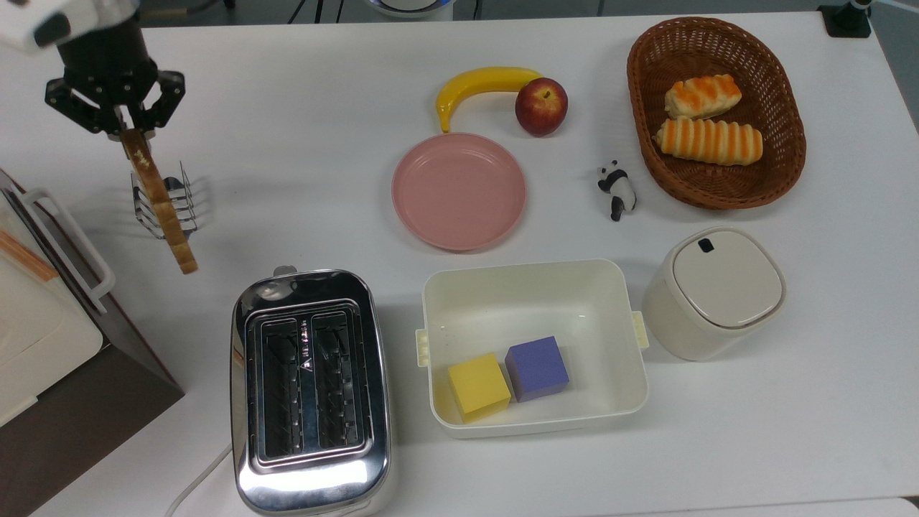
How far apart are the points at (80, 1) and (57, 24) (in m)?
0.025
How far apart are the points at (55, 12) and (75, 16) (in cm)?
1.6
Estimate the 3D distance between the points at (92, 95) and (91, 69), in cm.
4.8
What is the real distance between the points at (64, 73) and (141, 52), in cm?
7.7
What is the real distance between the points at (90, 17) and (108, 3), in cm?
1.9
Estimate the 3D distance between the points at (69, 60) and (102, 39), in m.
0.044
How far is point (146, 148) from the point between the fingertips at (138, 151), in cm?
2.1
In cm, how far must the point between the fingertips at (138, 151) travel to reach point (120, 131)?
4.5
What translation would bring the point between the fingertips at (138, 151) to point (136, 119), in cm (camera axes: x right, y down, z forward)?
2.2, -2.6, -4.8
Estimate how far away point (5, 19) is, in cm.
50.2
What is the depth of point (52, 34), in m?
0.521
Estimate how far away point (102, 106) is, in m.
0.639
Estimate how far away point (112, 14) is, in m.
0.551
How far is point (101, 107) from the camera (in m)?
0.639
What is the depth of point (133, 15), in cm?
59.8
